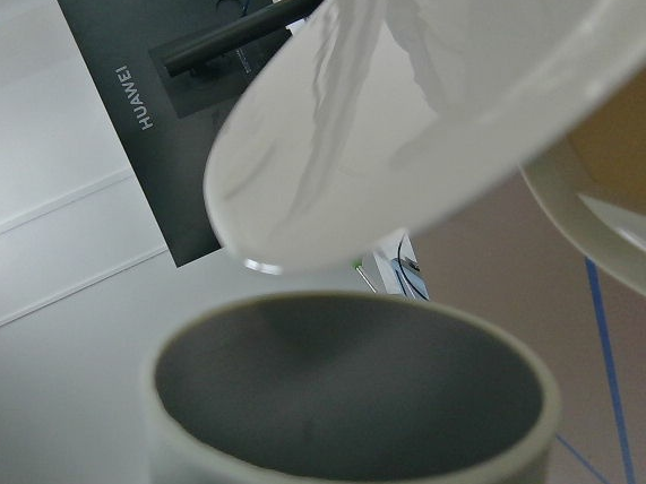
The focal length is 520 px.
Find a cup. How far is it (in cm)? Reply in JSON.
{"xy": [320, 396], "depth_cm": 14.8}
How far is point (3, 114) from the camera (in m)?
2.394
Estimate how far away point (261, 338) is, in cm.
15.2
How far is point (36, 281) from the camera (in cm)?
258.7
